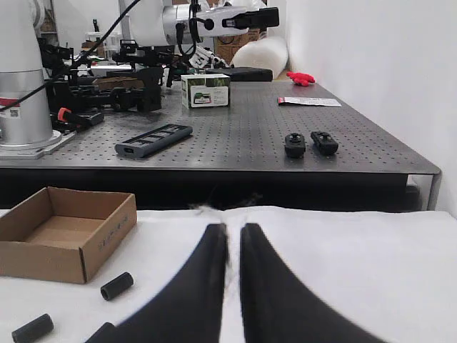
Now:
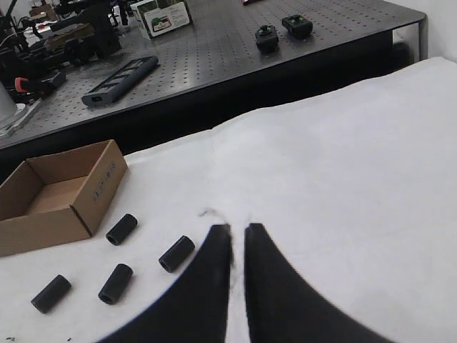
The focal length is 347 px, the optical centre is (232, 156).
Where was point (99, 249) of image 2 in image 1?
[89, 299]
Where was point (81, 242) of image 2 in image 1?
[73, 286]
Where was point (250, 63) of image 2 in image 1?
[275, 162]
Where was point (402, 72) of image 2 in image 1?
[410, 215]
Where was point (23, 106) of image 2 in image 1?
[58, 134]
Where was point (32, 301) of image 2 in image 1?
[13, 333]
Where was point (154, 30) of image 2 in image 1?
[195, 102]
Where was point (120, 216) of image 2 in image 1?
[118, 272]
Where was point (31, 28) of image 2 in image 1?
[86, 66]
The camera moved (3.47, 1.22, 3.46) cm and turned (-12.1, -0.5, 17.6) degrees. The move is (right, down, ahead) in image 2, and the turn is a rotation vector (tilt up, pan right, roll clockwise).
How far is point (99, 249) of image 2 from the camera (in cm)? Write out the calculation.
Same point in image 1: (89, 299)
Lens distortion: small
Corrected for the turn = (89, 299) rotated by (12.1, 0.5, -17.6) degrees = (138, 252)
Disparity in x = 138 − 99 = 39 px
Pixels from centre = 138 − 232 = -94 px
Depth = (focal length × move right − pixels from centre × move ahead) ÷ disparity = (347 × 3.47 − (-94) × 3.46) ÷ 39 = (1204.09 − (-325.24)) ÷ 39 = 1529.33 ÷ 39 = 39.2 cm
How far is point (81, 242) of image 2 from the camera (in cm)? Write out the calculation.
Same point in image 1: (73, 286)
Lens distortion: small
Corrected for the turn = (73, 286) rotated by (12.1, 0.5, -17.6) degrees = (120, 246)
Disparity in x = 120 − 81 = 39 px
Pixels from centre = 120 − 232 = -112 px
Depth = (focal length × move right − pixels from centre × move ahead) ÷ disparity = (347 × 3.47 − (-112) × 3.46) ÷ 39 = (1204.09 − (-387.52)) ÷ 39 = 1591.61 ÷ 39 = 40.8 cm
